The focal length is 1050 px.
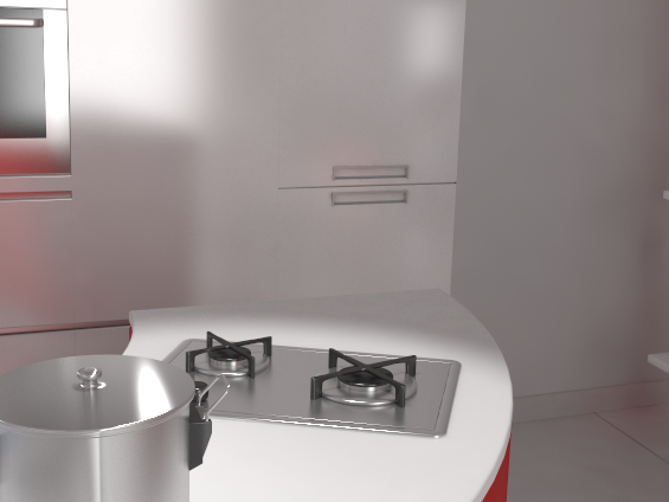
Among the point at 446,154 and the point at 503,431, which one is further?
the point at 446,154

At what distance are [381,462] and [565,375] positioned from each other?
2.53 metres

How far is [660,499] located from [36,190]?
80.0 inches

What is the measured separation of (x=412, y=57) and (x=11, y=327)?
143 centimetres

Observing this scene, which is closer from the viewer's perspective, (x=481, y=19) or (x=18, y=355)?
(x=18, y=355)

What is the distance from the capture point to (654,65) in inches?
139

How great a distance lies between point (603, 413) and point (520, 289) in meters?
0.60

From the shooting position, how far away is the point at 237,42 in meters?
3.06

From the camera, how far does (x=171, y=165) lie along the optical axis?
3.08 m

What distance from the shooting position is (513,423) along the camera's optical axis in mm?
3671

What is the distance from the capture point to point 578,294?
366 cm

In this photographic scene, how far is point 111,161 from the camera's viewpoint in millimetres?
3025

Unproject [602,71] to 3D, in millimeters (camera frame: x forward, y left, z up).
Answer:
(3479, -904, 606)

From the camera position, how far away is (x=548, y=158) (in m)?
3.49

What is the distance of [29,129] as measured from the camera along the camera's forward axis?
293 centimetres

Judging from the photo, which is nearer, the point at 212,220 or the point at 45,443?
the point at 45,443

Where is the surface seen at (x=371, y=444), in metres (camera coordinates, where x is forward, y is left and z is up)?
(1.36, -0.05, -0.25)

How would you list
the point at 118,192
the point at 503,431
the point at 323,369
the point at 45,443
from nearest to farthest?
1. the point at 45,443
2. the point at 503,431
3. the point at 323,369
4. the point at 118,192

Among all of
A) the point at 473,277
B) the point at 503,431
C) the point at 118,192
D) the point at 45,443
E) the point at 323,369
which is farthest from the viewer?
the point at 473,277

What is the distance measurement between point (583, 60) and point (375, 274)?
100 cm

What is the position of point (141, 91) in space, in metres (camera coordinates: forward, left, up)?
(3.01, 0.54, 0.45)

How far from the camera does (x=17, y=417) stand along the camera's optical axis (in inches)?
36.1

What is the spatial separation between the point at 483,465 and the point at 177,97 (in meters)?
1.98
